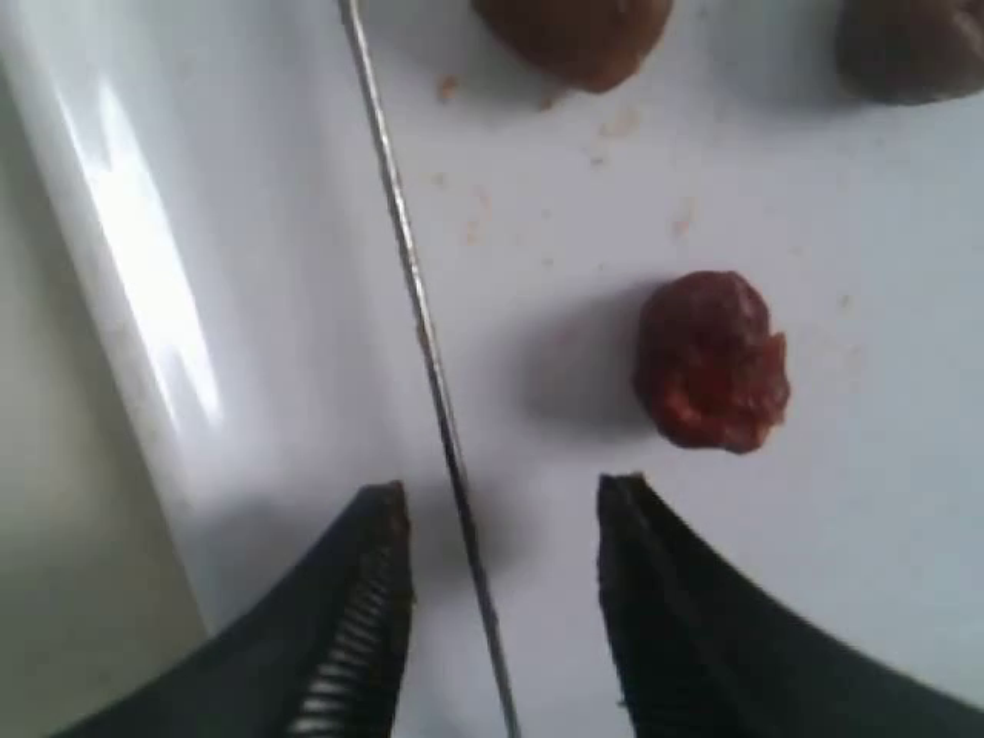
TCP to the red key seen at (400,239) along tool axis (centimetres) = Not found
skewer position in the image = (422,331)
